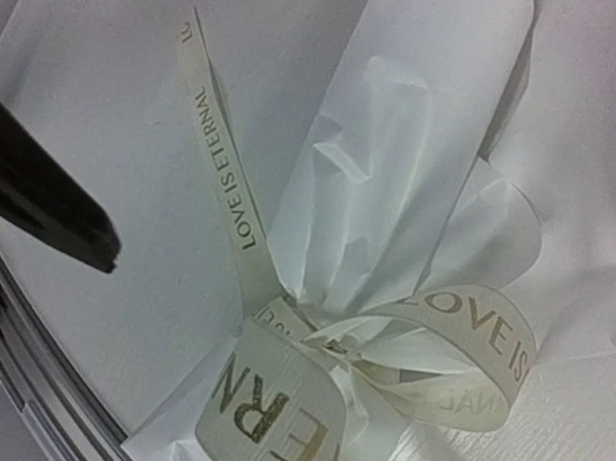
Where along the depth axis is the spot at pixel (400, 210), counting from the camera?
~16.3 cm.
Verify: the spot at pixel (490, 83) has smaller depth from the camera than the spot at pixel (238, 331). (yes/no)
Yes.
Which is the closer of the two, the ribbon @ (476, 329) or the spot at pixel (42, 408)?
The ribbon @ (476, 329).
